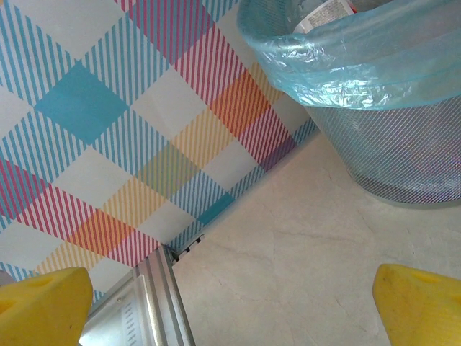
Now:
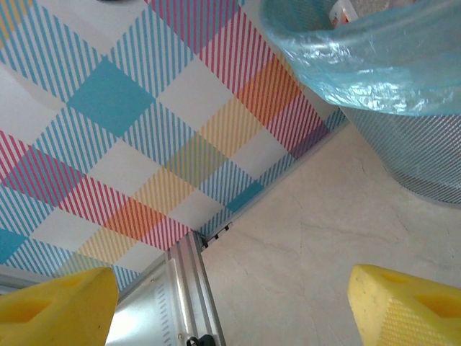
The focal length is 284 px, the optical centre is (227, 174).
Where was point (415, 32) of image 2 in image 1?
[380, 32]
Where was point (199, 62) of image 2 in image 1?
[174, 72]
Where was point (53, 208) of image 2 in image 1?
[11, 221]
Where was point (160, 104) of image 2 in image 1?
[134, 112]
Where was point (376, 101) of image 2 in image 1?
[346, 99]
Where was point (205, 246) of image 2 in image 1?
[176, 260]
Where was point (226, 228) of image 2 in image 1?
[198, 240]
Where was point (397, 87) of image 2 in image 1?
[364, 83]
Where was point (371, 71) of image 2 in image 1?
[342, 68]
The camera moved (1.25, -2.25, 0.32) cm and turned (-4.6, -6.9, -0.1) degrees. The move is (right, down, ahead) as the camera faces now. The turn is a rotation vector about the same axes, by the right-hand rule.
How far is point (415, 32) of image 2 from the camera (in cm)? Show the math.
Match in image 1: (380, 32)
Lens distortion: small
With the camera's turn undone = (380, 32) rotated by (4.6, 6.9, 0.1) degrees = (437, -10)
Shift in y = -10 - 32 = -42 px
Pixels from centre = -10 - 174 = -184 px
Depth = (focal length * move down - pixels from centre * move ahead) / shift = (284 * (-2.25) - (-184) * 0.32) / (-42) = (-639 - (-58.88)) / (-42) = -580.12 / (-42) = 13.8 cm
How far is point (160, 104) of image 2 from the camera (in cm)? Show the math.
Match in image 1: (134, 112)
Lens distortion: small
With the camera's turn undone = (134, 112) rotated by (4.6, 6.9, 0.1) degrees = (169, 90)
Shift in y = 90 - 104 = -14 px
Pixels from centre = 90 - 174 = -84 px
Depth = (focal length * move down - pixels from centre * move ahead) / shift = (284 * (-2.25) - (-84) * 0.32) / (-14) = (-639 - (-26.88)) / (-14) = -612.12 / (-14) = 43.7 cm
